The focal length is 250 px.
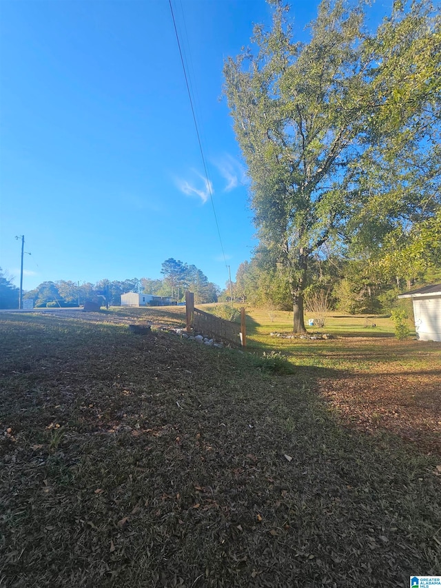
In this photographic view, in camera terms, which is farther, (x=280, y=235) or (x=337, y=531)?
(x=280, y=235)

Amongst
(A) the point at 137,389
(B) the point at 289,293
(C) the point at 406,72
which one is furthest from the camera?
(B) the point at 289,293

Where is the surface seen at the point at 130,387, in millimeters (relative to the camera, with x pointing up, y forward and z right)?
(-1228, 3354, -1187)

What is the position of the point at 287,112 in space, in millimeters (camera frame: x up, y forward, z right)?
(7817, 10961, 2898)

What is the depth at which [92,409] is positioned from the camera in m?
2.62

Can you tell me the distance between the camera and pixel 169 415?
2.89 meters

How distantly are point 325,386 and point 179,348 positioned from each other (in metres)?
3.13

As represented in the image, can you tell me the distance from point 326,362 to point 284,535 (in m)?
6.44

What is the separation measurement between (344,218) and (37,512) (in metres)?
11.4

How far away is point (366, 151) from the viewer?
28.4ft

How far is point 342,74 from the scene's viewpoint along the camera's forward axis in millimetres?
9734

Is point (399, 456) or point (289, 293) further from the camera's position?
point (289, 293)

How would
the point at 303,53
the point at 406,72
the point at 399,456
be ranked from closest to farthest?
1. the point at 399,456
2. the point at 406,72
3. the point at 303,53

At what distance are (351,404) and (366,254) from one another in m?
8.23

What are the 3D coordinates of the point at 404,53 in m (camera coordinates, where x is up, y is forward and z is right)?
(5.57, 5.89, 4.27)

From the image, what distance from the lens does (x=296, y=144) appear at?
40.6 ft

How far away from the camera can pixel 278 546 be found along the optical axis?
1478 millimetres

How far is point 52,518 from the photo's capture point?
146 centimetres

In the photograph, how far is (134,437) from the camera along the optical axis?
2328 mm

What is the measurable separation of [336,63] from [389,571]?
13706 mm

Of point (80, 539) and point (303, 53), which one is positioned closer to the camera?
point (80, 539)

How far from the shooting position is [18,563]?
1.23m

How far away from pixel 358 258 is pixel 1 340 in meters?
12.1
